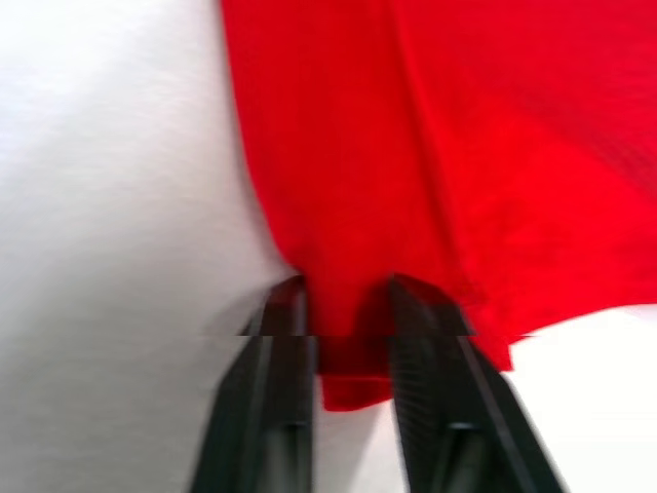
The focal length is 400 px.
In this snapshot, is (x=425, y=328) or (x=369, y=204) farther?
(x=369, y=204)

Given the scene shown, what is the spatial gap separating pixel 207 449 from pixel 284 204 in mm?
62

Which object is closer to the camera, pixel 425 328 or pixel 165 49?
pixel 425 328

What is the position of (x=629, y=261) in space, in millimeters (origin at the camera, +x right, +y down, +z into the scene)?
(92, 6, 123)

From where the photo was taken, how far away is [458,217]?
0.11 m

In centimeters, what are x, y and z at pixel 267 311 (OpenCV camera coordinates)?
(-1.2, 1.3, 7.9)

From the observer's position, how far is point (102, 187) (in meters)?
0.10

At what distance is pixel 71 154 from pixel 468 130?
109 mm

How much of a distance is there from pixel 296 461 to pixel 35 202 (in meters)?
0.08

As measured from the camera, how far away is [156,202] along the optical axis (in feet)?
0.33

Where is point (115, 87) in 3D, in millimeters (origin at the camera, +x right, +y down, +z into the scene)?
(-57, -41, 107)

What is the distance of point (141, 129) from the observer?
0.11 meters

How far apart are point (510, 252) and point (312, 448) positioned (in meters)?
0.08

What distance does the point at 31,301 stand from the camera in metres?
0.09

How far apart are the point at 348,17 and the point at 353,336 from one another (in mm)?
94

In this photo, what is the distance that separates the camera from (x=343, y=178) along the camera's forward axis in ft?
0.36

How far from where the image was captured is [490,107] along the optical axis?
12.6 centimetres

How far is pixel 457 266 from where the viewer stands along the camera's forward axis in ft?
0.36

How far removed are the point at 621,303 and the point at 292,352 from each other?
0.11 m

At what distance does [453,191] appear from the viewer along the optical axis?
0.377 feet
